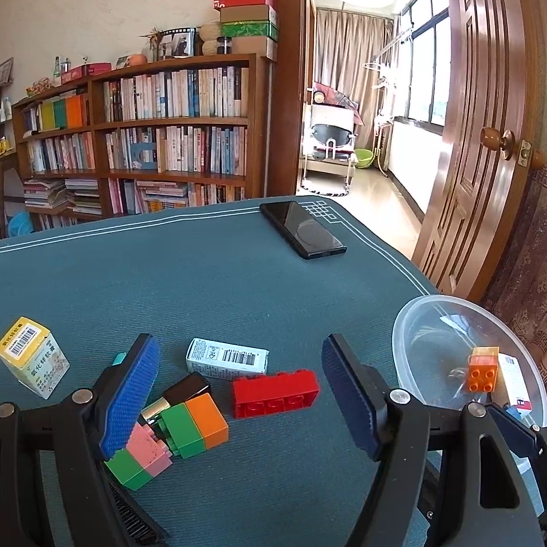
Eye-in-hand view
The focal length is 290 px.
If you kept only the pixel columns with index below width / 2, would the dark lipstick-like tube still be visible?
yes
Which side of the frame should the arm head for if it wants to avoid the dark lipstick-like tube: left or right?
right
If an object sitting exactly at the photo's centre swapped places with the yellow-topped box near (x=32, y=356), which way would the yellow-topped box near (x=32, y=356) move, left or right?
right
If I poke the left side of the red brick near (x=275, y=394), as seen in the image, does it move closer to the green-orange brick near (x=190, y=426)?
no
